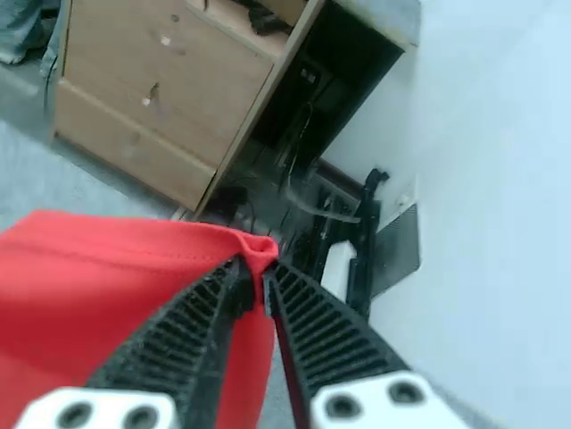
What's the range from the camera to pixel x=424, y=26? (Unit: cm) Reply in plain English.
Pixel x=424, y=26 is at a depth of 133.0 centimetres.

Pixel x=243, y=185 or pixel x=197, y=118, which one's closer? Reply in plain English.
Depth-wise, of pixel x=197, y=118 and pixel x=243, y=185, the nearer is pixel x=197, y=118.

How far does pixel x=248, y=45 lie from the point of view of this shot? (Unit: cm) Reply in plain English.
Measured from the camera, pixel x=248, y=45 is 92.2 centimetres away.

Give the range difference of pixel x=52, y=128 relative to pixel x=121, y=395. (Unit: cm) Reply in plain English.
With pixel x=121, y=395 set to zero depth, pixel x=52, y=128 sits at 111.9 centimetres.

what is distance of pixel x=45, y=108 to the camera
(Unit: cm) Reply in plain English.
The distance between the lens and pixel x=45, y=108 is 128.6 centimetres.

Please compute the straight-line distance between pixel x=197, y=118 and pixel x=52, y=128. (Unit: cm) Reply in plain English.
The actual distance between pixel x=197, y=118 and pixel x=52, y=128 is close to 46.3 centimetres.

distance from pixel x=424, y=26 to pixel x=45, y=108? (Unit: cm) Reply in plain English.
The 3D distance between pixel x=424, y=26 and pixel x=45, y=108 comes to 124.8 centimetres.

